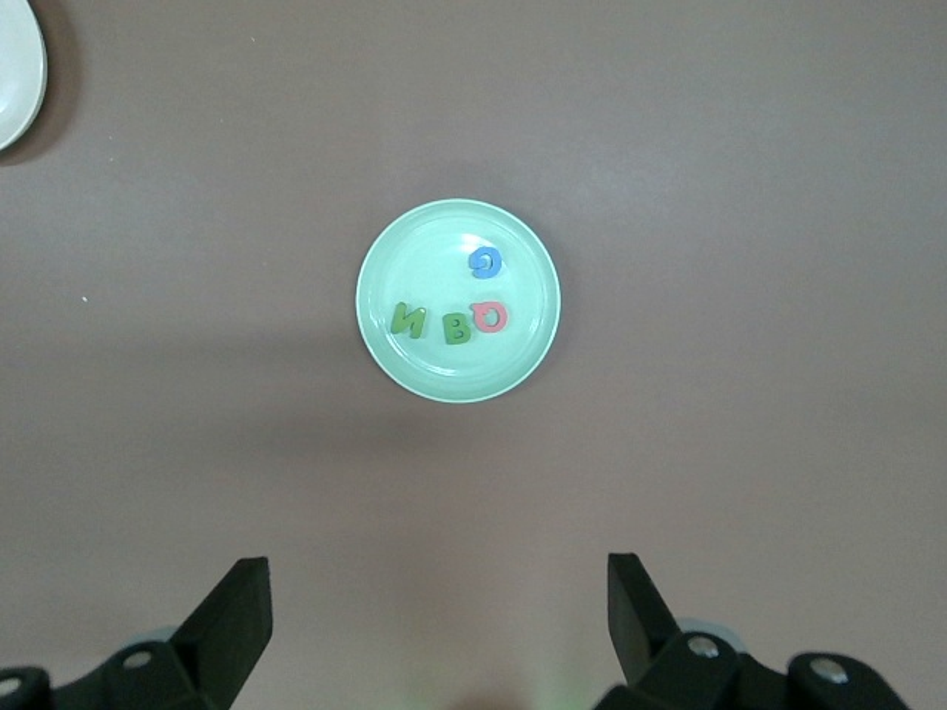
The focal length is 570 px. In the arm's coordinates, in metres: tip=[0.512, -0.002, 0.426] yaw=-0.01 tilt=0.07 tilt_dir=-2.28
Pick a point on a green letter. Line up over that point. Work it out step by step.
Green letter: at (403, 318)
Going straight down, the gripper lands at: (481, 344)
Gap right in the image ~ -0.079 m
Gap up in the image ~ 0.027 m
Image right, in the arm's axes = (cos(yaw), sin(yaw)) = (cos(-0.01), sin(-0.01)) = (1.000, -0.010)
Image up, in the arm's axes = (-sin(yaw), cos(yaw)) = (0.010, 1.000)
Move = gap right * image right + gap up * image up = -0.079 * (1.000, -0.010) + 0.027 * (0.010, 1.000) = (-0.079, 0.028) m
Goal = tip + move = (0.512, -0.002) + (-0.079, 0.028) = (0.433, 0.026) m
Length of the move = sqrt((-0.079)**2 + 0.028**2) = 0.084 m
Lined up before the move (within 0.02 m)? 0.084 >= 0.02, so no
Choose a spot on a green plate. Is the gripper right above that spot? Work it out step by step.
Green plate: at (459, 281)
Going straight down, the gripper lands at: (481, 344)
Gap right in the image ~ -0.022 m
Gap up in the image ~ 0.063 m
Image right, in the arm's axes = (cos(yaw), sin(yaw)) = (cos(-0.01), sin(-0.01)) = (1.000, -0.010)
Image up, in the arm's axes = (-sin(yaw), cos(yaw)) = (0.010, 1.000)
Move = gap right * image right + gap up * image up = -0.022 * (1.000, -0.010) + 0.063 * (0.010, 1.000) = (-0.021, 0.063) m
Goal = tip + move = (0.512, -0.002) + (-0.021, 0.063) = (0.491, 0.061) m
Length of the move = sqrt((-0.021)**2 + 0.063**2) = 0.066 m
Lined up (within 0.02 m)? 0.066 >= 0.02, so no
